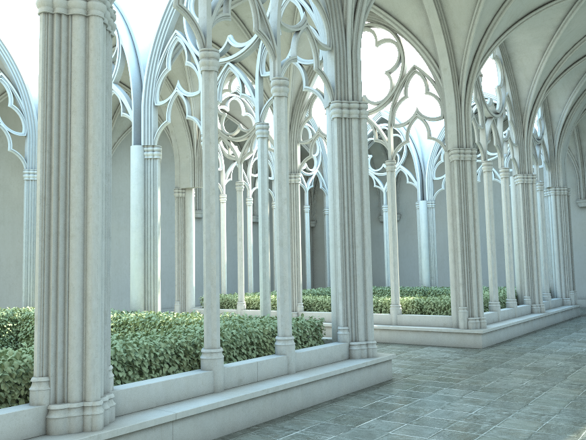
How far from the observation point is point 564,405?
6.92 meters

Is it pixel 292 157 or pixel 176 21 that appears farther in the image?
pixel 292 157

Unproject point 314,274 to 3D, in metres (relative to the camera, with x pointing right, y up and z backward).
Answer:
(1.10, -2.74, -30.03)

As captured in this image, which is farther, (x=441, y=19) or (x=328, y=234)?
(x=328, y=234)

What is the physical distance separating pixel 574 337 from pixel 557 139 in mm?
7881

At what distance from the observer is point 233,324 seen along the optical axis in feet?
24.6

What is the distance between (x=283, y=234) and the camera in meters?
7.47

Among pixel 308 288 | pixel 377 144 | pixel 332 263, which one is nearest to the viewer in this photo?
pixel 332 263

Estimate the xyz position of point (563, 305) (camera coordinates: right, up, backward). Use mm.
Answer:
(8339, -2644, -18505)

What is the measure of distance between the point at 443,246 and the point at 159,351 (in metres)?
21.4

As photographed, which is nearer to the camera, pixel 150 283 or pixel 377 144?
pixel 150 283

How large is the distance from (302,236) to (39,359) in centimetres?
2483

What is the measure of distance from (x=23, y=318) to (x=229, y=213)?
13733 mm

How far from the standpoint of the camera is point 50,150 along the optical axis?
4985 millimetres

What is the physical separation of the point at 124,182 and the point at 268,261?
12777 mm

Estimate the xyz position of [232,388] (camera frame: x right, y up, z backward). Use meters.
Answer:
(-0.65, -1.82, -6.48)

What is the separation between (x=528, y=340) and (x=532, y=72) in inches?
279

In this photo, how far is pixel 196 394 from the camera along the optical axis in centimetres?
607

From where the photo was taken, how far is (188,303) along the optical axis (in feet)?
56.5

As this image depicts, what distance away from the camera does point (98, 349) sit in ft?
16.2

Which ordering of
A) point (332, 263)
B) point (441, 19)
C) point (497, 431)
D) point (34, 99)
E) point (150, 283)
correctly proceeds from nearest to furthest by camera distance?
1. point (497, 431)
2. point (332, 263)
3. point (150, 283)
4. point (441, 19)
5. point (34, 99)

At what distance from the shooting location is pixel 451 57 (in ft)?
41.0

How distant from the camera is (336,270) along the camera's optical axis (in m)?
8.68
